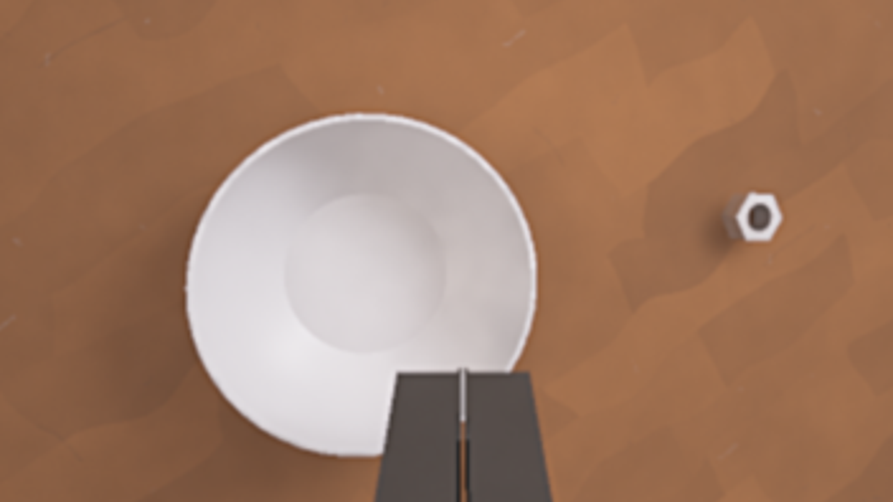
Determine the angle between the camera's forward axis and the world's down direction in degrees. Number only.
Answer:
13
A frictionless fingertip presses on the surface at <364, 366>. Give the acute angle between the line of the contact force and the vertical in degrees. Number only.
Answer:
32
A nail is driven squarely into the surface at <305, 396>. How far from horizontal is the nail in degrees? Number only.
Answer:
42
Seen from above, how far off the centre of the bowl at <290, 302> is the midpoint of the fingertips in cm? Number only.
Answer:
2.8
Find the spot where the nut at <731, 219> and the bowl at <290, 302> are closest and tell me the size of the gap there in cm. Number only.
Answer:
8.5
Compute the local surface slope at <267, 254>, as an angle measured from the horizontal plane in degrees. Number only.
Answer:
35
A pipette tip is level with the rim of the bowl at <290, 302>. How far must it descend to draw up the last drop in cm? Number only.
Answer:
2.5
